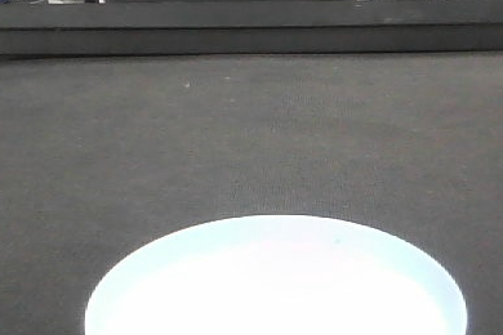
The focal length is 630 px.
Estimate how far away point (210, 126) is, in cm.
65.9
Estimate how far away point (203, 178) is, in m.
0.528
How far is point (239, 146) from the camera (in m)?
0.609
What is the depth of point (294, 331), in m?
0.317
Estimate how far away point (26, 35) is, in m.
1.050
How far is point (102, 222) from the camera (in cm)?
44.9
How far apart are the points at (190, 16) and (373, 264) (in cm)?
74.9
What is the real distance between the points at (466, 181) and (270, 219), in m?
0.196
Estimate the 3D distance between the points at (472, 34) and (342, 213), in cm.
64.8
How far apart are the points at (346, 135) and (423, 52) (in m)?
0.428
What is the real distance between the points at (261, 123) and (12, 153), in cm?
24.7
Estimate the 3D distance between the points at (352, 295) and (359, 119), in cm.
36.1
